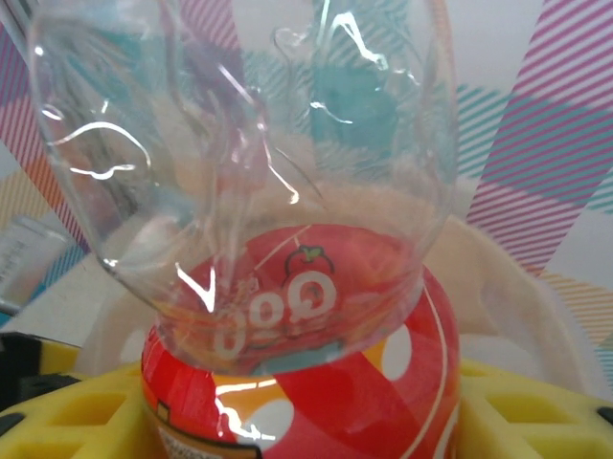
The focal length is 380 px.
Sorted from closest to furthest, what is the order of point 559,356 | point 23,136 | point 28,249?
point 28,249, point 559,356, point 23,136

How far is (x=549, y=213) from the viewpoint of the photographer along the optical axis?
344mm

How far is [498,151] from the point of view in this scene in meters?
0.329

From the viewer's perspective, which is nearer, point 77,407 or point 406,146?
point 77,407

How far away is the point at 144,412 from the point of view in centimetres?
6.5

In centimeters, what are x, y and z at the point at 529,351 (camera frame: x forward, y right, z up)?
(21.8, 13.3, -7.1)

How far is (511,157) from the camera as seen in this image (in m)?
0.327

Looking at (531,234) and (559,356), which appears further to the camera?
(531,234)

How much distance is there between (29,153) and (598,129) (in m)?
0.710

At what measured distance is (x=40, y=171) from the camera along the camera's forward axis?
601 mm

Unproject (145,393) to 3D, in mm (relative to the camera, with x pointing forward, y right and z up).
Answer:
(68, -28, -30)

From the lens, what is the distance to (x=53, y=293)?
60.3cm

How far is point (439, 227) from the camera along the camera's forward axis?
0.269 metres

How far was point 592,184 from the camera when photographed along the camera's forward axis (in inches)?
12.13

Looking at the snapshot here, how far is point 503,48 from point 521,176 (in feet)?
0.375

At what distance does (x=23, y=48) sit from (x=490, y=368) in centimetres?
67.9

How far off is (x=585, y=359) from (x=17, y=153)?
0.708 m

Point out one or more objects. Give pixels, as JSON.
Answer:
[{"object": "held bottle", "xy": [249, 172]}]
